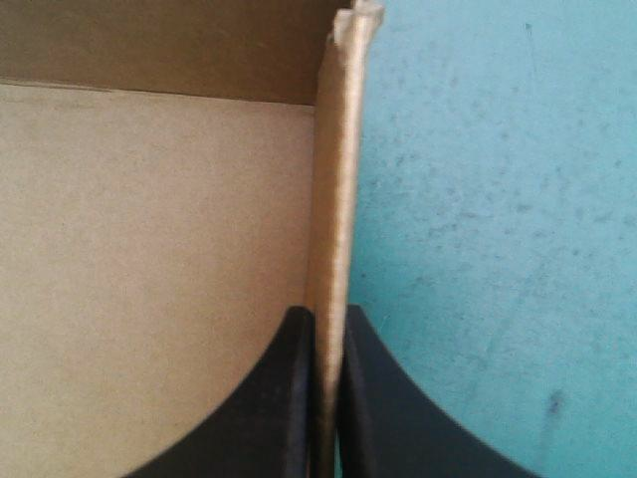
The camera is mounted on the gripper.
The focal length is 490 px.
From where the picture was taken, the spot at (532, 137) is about 6.9 inches away.
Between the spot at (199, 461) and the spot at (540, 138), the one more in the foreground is the spot at (199, 461).
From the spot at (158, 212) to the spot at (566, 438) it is 6.6 inches.
